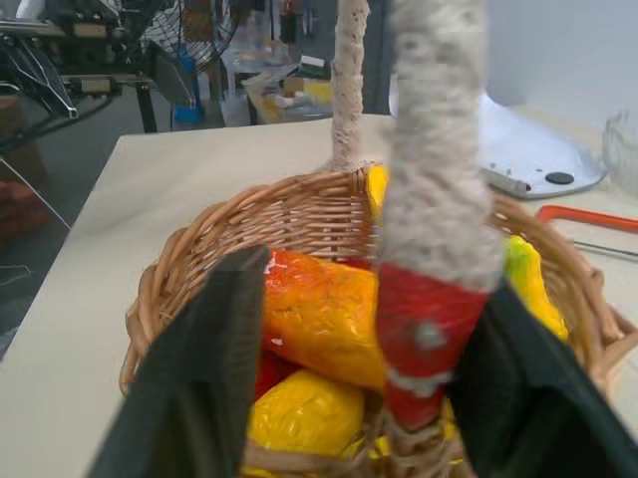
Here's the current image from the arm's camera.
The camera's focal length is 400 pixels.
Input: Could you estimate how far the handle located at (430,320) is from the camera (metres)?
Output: approx. 0.062 m
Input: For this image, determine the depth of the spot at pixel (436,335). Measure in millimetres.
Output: approx. 63 mm
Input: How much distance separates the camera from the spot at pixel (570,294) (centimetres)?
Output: approx. 19.1 cm
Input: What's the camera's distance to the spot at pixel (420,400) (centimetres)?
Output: approx. 7.0 cm
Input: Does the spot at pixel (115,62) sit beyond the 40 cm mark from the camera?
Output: no
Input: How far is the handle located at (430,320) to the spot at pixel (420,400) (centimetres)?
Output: approx. 1.8 cm
